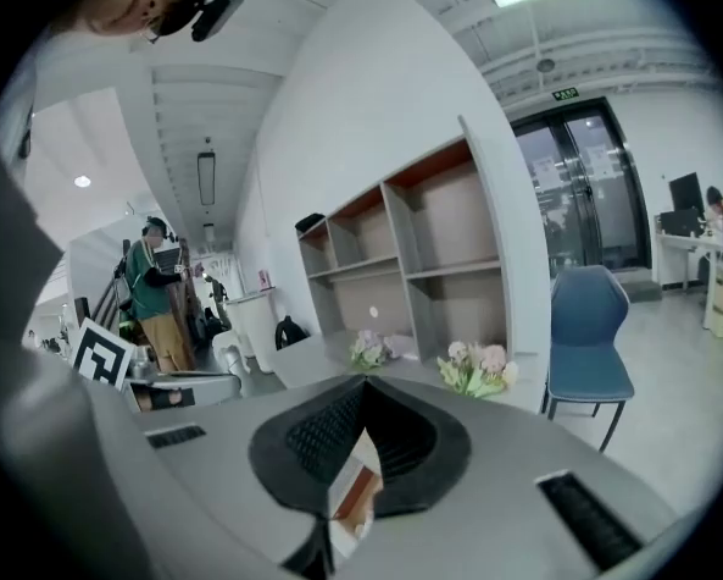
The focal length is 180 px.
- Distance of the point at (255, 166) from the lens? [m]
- I'd say 1.741 m.
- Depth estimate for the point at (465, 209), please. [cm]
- Estimated at 44.0 cm.
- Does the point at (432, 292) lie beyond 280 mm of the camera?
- yes
